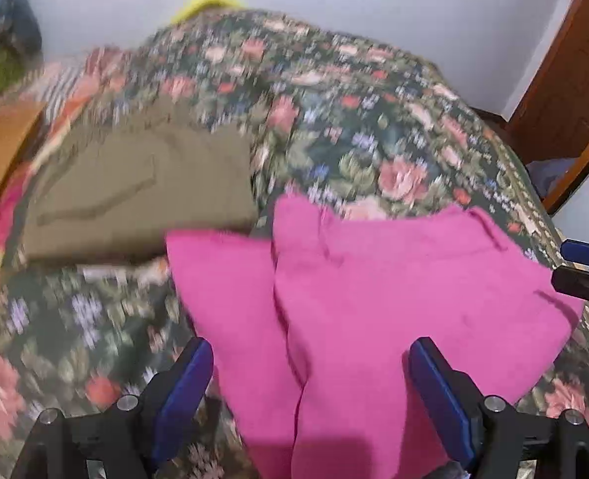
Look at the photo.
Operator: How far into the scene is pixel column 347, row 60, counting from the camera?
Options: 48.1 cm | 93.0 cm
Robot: 48.1 cm
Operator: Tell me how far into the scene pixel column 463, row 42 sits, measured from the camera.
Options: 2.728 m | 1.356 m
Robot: 1.356 m
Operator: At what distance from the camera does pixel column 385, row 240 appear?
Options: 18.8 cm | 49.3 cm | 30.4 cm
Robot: 18.8 cm
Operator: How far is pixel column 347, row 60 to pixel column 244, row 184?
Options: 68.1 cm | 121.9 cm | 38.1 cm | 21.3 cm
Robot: 38.1 cm
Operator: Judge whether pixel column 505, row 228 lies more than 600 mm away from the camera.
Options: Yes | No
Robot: No
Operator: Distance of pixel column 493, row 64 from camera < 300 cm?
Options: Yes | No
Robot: Yes
